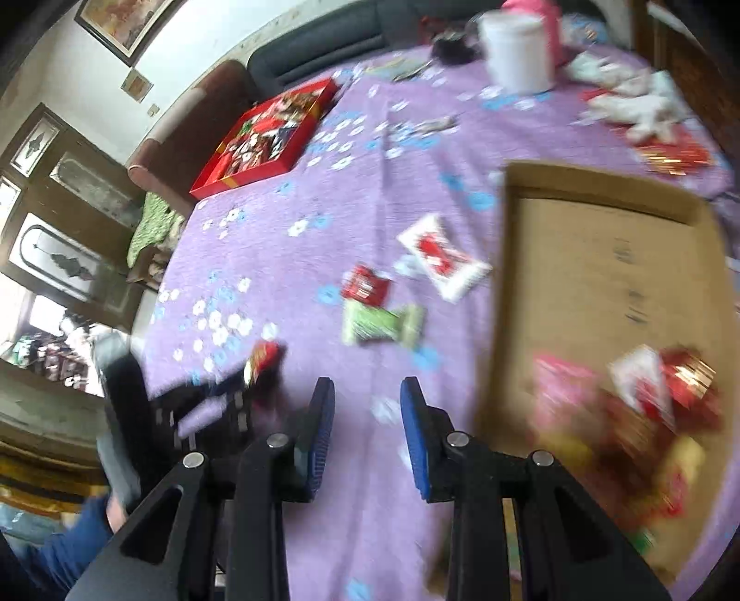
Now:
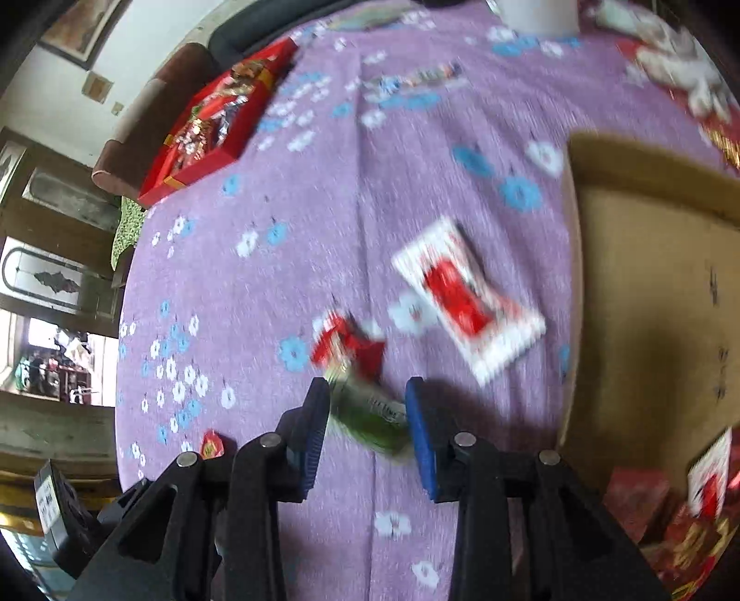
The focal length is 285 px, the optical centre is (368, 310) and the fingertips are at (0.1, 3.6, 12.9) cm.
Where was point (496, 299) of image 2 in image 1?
[459, 254]
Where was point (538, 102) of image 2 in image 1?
[503, 144]
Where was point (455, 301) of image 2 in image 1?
[434, 255]
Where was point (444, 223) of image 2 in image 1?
[432, 216]
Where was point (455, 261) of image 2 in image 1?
[437, 237]
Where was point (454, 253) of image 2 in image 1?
[437, 233]
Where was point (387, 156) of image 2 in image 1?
[401, 177]
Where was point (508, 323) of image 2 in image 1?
[466, 267]
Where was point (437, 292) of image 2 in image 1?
[425, 254]
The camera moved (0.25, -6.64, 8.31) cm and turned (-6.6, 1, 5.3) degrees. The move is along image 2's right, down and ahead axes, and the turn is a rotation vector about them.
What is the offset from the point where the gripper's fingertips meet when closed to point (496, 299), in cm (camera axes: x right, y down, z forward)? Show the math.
Same point in image 1: (459, 254)
Lens distortion: small
Without the rotation = (459, 254) rotated by (6.6, -1, -5.3) degrees = (449, 211)
Parallax in y = 211 - 299 = -88 px
Pixels from centre = 211 - 310 = -99 px
Depth = (focal length · move down - pixels from centre · move ahead) / parallax = (285 · (-6.64) - (-99) · 8.31) / (-88) = (-1892.4 - (-822.69)) / (-88) = -1069.71 / (-88) = 12.2 cm
Right of the camera ≈ 5.9 cm
Down from the camera ≈ -0.5 cm
From the fingertips = (right, down, depth) - fingertips = (5.9, -0.5, 12.2) - (0.1, 3.6, 12.9) = (5.8, -4.1, -0.7) cm
If I closed now, would that point be between the fingertips? no
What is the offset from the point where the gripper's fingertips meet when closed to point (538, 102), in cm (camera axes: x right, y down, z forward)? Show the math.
Same point in image 1: (503, 144)
Lens distortion: too large to triangulate
Estimated depth ≈ 12.4 cm
Right of the camera ≈ 11.2 cm
Down from the camera ≈ -13.7 cm
From the fingertips = (right, down, depth) - fingertips = (11.2, -13.7, 12.4) - (0.1, 3.6, 12.9) = (11.1, -17.3, -0.5) cm
If I closed now, would that point be between the fingertips? no
